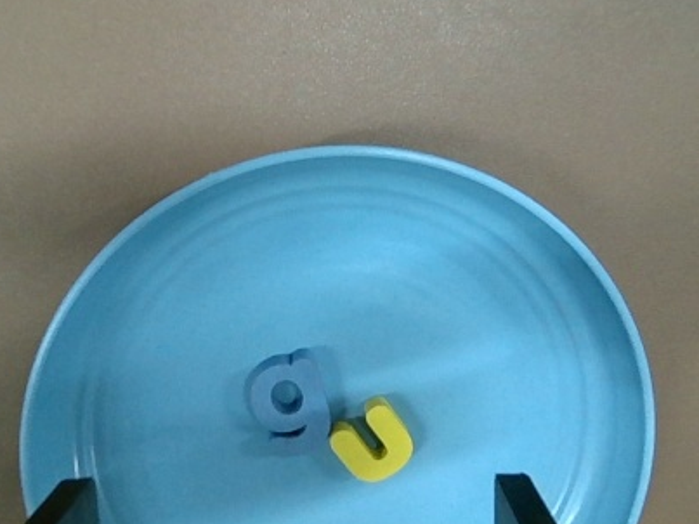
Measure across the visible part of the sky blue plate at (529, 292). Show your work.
True size ≈ 19.2 cm
Opposite edges: (25, 399), (653, 399)
Size in pixels = 653 - 25 = 628 px
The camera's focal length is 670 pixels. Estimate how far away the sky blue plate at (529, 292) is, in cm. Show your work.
Distance from the camera = focal length * true size / size in pixels = 670 * 19.2 / 628 = 20.5 cm
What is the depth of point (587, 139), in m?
0.22
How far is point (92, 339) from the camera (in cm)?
20.5
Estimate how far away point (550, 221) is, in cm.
19.9
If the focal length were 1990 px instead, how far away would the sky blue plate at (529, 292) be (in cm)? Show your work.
Distance from the camera = focal length * true size / size in pixels = 1990 * 19.2 / 628 = 60.8 cm
